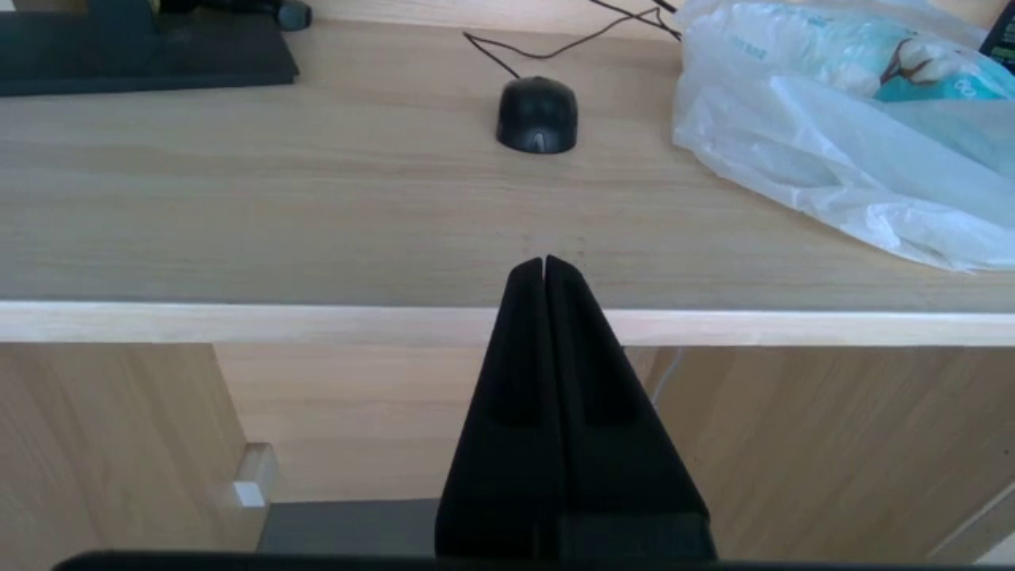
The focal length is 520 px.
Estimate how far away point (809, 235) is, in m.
0.267
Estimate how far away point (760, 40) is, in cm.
36.2
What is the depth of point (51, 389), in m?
0.467
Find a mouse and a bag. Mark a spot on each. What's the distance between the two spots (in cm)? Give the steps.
Mouse: pixel (536, 121), depth ≈ 32.3 cm
Bag: pixel (844, 110), depth ≈ 26.2 cm
Offset across the image ≈ 15.4 cm
Depth offset = 32.3 - 26.2 = 6.1 cm
Straight-line distance = √(offset across the image² + depth offset²) = √(15.4² + 6.1²) = 16.6 cm
